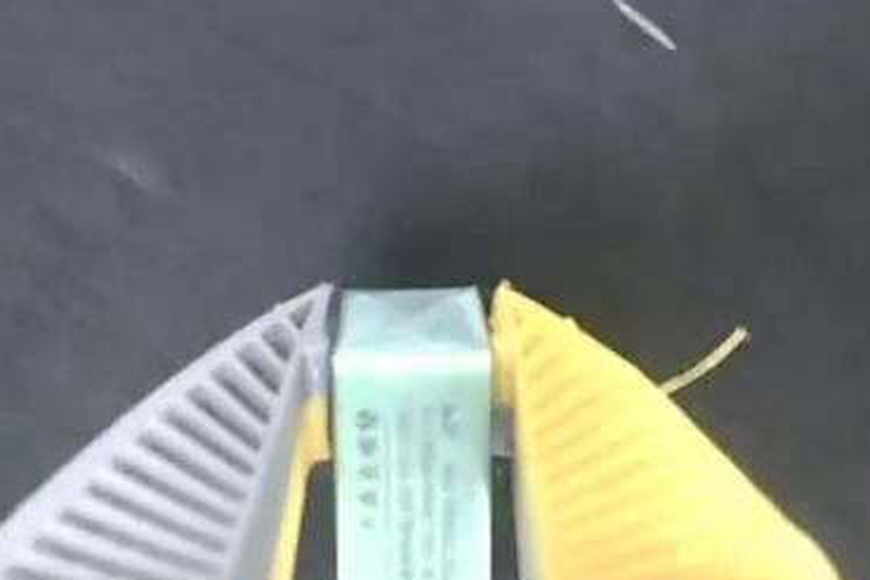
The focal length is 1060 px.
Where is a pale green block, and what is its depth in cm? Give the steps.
Position in the image: (409, 503)
Edge pixels: (336, 492), (491, 488)
Apparent span = sqrt((491 - 336)^2 + (492 - 488)^2) = 155 px
Physical span ≈ 1.8 cm
Depth = focal length * physical span / apparent span = 1060 * 1.8 / 155 = 12.3 cm
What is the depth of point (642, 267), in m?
0.169
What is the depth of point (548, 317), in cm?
13.1
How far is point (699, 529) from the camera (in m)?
0.093
